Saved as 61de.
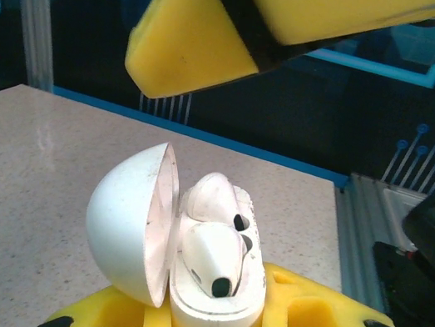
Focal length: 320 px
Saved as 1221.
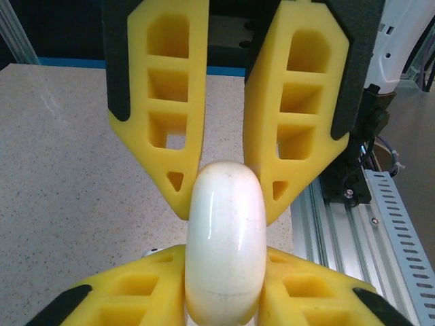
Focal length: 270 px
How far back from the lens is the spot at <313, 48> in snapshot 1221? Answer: About 7.1 cm
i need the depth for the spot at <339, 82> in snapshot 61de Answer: About 59.5 cm
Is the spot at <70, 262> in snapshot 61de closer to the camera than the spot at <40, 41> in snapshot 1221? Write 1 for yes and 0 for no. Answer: 1
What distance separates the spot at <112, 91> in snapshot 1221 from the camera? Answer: About 6.8 cm
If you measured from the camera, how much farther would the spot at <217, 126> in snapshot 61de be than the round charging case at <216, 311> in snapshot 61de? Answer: About 64.1 cm
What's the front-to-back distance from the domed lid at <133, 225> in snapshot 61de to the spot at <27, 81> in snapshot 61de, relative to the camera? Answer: About 67.4 cm
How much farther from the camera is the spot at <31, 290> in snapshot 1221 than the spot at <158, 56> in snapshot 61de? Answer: 19.0 cm
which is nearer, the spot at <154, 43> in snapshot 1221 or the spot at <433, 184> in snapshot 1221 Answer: The spot at <154, 43> in snapshot 1221
